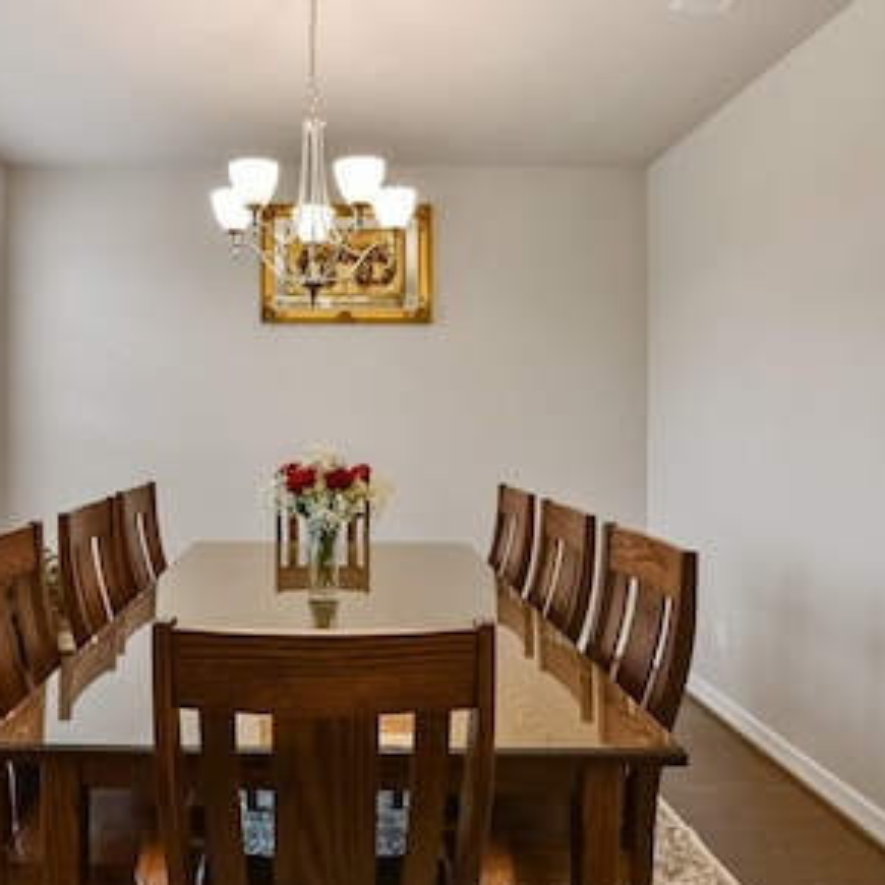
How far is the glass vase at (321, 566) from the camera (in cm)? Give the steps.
Opposite edges: (323, 520), (323, 602)
Physical size ≈ 22.4 cm
Size in the image = 602 - 520 = 82 px
Focal length ≈ 850 px
Distance from the camera = focal length * physical size / size in the image = 850 * 22.4 / 82 = 232.2 cm
